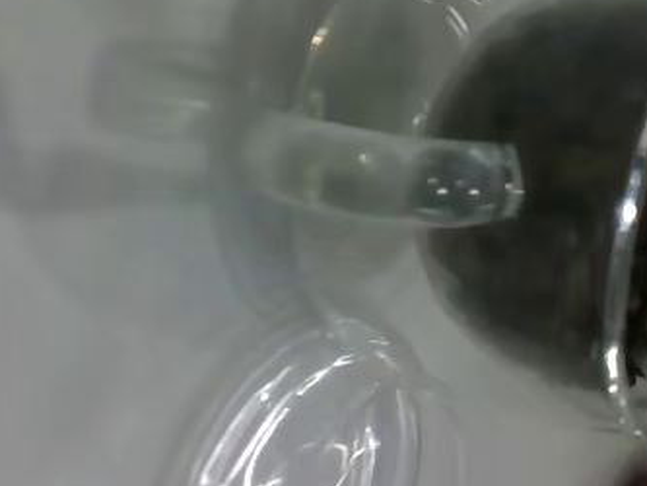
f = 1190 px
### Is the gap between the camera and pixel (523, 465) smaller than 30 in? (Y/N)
Y

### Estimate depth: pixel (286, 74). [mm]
approx. 238 mm

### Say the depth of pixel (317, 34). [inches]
approx. 9.5 in

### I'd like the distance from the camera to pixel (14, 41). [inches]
approx. 7.3 in

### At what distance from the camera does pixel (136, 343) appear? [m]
approx. 0.226 m

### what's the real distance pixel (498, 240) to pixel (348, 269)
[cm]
approx. 7.7 cm

